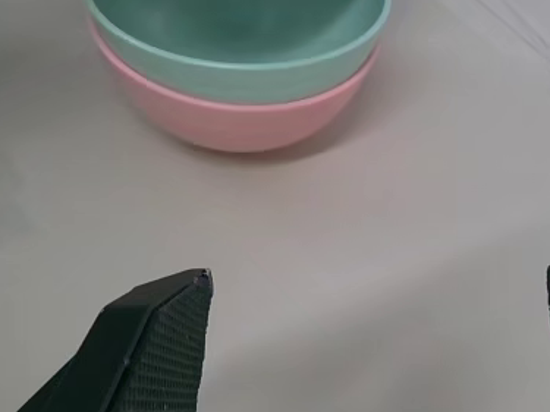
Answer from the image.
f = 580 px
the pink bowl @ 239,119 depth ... 24.8 cm
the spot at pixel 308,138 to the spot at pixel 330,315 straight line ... 10.0 cm
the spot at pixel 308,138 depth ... 29.7 cm
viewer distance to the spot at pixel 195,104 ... 24.3 cm
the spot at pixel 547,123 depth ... 32.8 cm
